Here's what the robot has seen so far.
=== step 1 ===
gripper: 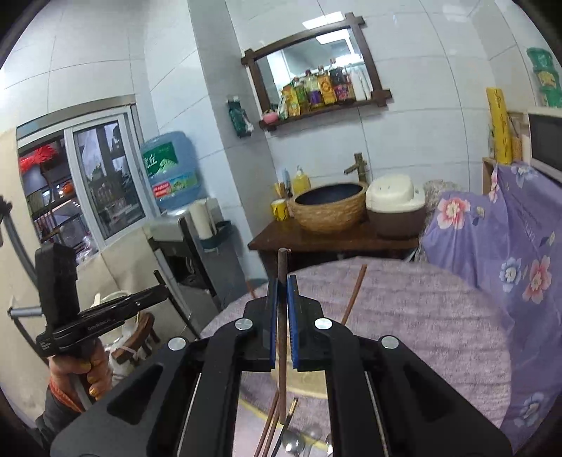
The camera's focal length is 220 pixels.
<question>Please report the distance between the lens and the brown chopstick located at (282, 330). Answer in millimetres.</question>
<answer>About 110 mm.</answer>
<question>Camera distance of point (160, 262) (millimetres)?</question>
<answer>About 1123 mm.</answer>
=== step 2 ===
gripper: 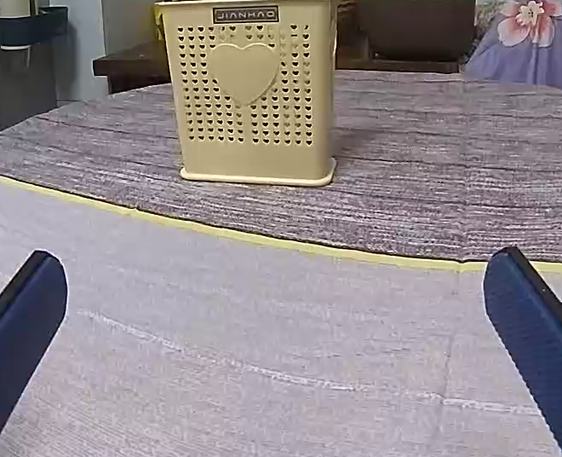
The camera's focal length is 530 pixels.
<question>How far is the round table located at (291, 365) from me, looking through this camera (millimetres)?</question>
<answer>About 246 mm.</answer>
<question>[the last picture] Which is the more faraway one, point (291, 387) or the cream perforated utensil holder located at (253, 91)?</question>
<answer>The cream perforated utensil holder located at (253, 91).</answer>
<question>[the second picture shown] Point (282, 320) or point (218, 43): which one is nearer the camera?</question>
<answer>Point (282, 320).</answer>
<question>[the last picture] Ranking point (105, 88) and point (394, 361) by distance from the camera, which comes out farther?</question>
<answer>Point (105, 88).</answer>
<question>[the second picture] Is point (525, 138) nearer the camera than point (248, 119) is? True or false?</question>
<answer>False.</answer>
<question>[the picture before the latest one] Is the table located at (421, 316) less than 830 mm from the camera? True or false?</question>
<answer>True.</answer>
